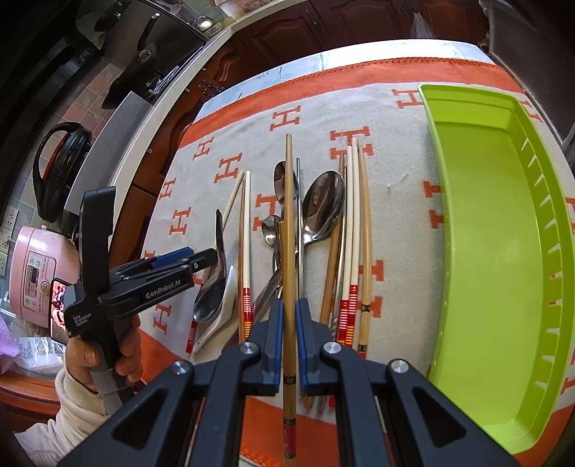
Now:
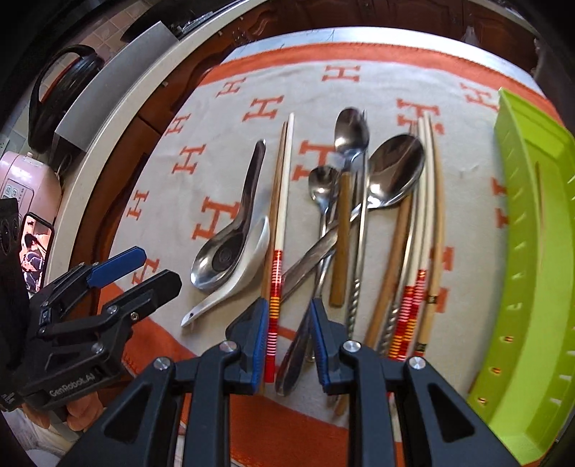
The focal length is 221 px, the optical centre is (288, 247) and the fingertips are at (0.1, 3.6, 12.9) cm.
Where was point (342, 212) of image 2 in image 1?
[282, 253]
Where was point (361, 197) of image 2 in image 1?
[298, 235]
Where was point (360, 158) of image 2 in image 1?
[295, 204]
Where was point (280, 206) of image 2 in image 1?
[244, 254]
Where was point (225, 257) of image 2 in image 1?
[215, 297]
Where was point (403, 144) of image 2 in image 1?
[324, 183]
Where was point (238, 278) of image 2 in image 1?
[222, 313]
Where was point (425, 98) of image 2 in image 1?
[356, 121]
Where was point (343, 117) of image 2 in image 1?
[277, 173]
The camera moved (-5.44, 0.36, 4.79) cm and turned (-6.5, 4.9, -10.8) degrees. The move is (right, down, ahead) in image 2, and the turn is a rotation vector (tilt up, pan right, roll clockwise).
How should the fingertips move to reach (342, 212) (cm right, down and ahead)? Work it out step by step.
Same point in image 1: (282, 253)
Lens distortion: small
Without the rotation = (282, 253) rotated by (6.5, -4.9, 10.8) degrees = (264, 225)
Disparity in x = 264 - 342 = -78 px
Pixels from centre = 264 - 288 = -24 px
Depth = (focal length * move right - pixels from centre * move ahead) / disparity = (221 * (-5.44) - (-24) * 4.79) / (-78) = (-1202.24 - (-114.96)) / (-78) = -1087.28 / (-78) = 13.9 cm
Right of the camera: about 3.5 cm
Down from the camera: about -2.3 cm
From the fingertips = (right, down, depth) - fingertips = (3.5, -2.3, 13.9) - (0.1, 3.6, 12.9) = (3.4, -5.9, 1.0) cm
Would closing now pinch that exact spot? no
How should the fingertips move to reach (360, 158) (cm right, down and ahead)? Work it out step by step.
Same point in image 1: (295, 204)
Lens distortion: too large to triangulate
Estimated depth: about 14.4 cm
Right of the camera: about 5.2 cm
Down from the camera: about -6.5 cm
From the fingertips = (right, down, depth) - fingertips = (5.2, -6.5, 14.4) - (0.1, 3.6, 12.9) = (5.1, -10.1, 1.5) cm
Would closing now pinch that exact spot? no
